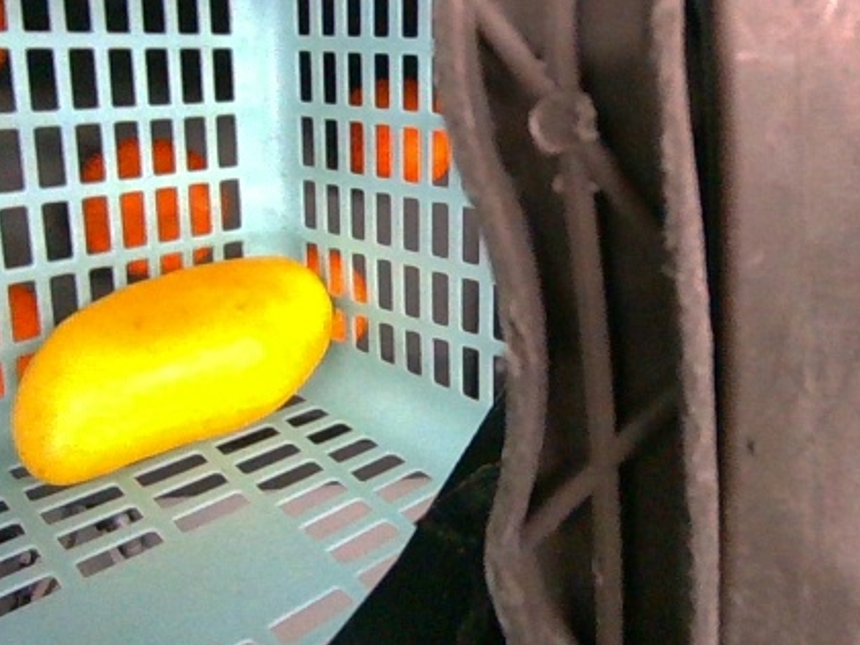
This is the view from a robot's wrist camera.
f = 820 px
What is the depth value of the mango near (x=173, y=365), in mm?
277 millimeters

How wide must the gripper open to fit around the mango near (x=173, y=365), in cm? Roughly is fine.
6 centimeters

